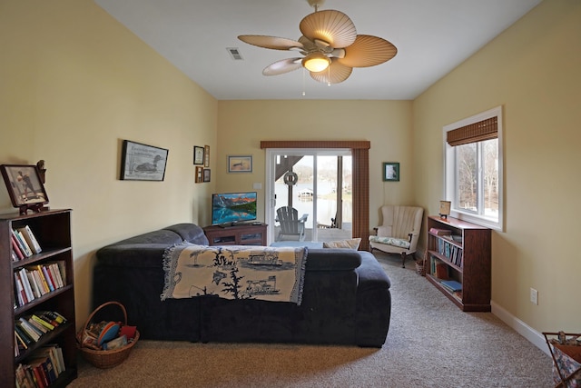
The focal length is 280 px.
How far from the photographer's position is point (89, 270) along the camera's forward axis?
233 centimetres

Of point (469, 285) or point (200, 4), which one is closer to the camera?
point (200, 4)

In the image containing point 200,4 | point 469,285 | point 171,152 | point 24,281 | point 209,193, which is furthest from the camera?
point 209,193

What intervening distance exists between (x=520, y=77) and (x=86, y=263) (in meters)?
4.05

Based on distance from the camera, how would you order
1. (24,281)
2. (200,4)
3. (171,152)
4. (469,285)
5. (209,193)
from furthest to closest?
1. (209,193)
2. (171,152)
3. (469,285)
4. (200,4)
5. (24,281)

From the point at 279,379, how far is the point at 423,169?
13.3 ft

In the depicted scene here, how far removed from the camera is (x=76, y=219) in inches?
86.9

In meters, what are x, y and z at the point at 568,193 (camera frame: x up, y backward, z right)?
(0.01, -2.08, 2.04)

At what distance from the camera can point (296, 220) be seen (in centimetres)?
542

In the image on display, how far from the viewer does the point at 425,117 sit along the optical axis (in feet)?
15.4

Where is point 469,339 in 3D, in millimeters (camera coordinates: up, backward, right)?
(-1259, -2463, 1554)

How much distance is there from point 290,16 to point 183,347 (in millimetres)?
2987

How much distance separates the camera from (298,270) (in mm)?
2211

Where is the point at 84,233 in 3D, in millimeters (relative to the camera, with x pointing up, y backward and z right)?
(-314, -2287, -1655)

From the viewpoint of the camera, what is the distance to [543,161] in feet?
7.58

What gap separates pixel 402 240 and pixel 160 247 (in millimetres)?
3742

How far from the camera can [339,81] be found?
2.68m

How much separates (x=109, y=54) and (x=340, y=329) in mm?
3090

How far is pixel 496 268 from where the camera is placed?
2914 mm

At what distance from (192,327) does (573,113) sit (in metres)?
3.29

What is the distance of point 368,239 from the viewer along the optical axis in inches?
204

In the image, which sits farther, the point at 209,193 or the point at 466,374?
the point at 209,193

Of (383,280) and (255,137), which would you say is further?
(255,137)
